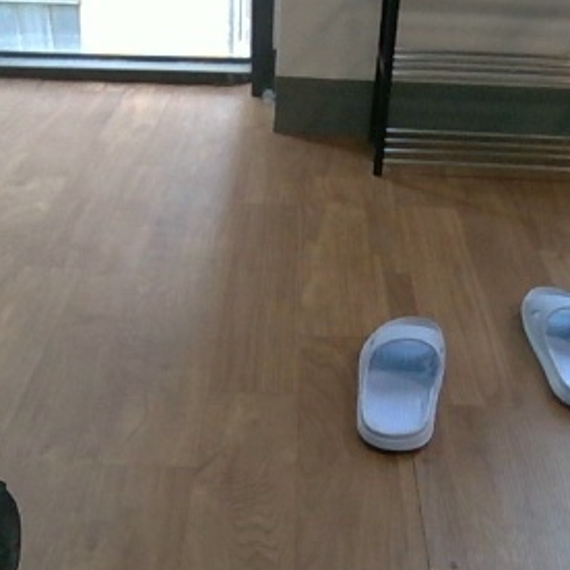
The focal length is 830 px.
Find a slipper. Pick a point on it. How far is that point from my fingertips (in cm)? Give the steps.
Where the fingertips would meet: at (344, 511), depth: about 10.2 cm
Slipper: at (403, 358), depth: about 96.8 cm
Forward = object depth - fingertip depth = 96.8 - 10.2 = 86.6 cm
Right of the fingertips: about 14.5 cm
Down from the fingertips: about 0.2 cm
Distance = sqrt(forward^2 + right^2 + down^2) = sqrt(86.6^2 + 14.5^2 + 0.2^2) = 87.8 cm
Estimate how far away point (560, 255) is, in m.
1.255
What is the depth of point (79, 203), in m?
1.418
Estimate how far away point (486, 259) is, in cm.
124.4
